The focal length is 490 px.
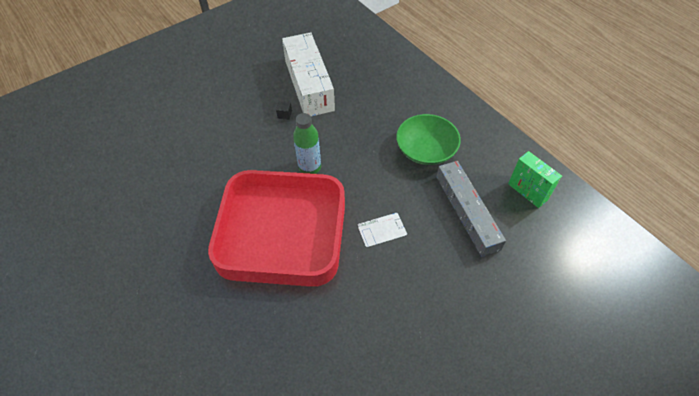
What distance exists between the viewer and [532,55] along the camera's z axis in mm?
2626

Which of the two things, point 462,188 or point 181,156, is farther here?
point 181,156

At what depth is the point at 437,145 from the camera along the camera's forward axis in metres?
1.098

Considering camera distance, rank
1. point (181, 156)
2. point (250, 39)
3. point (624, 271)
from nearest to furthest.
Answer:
1. point (624, 271)
2. point (181, 156)
3. point (250, 39)

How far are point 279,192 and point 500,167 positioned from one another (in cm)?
48.1

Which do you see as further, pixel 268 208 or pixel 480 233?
pixel 268 208

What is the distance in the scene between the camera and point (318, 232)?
978 millimetres

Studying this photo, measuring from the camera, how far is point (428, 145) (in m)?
1.098

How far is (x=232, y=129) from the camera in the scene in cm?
113.8

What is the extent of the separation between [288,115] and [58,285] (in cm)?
58.0

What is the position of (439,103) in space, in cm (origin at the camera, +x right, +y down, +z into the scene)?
(21.6, -22.6, 117.6)

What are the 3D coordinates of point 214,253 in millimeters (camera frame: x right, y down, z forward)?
(-252, 104, 921)

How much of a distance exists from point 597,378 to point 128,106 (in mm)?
1141

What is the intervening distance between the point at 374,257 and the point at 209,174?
0.406 metres

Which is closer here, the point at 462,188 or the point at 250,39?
the point at 462,188

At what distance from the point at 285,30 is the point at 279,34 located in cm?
2.0

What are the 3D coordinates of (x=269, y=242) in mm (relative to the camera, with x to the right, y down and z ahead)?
(-156, 88, 966)

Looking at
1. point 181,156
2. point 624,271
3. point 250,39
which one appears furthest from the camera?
point 250,39

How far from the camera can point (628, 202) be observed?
2096 millimetres

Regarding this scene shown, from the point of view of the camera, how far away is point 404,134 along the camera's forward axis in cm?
109.9

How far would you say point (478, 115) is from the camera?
115.2cm

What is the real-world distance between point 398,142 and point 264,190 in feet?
1.001

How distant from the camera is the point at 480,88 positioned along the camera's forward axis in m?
2.492
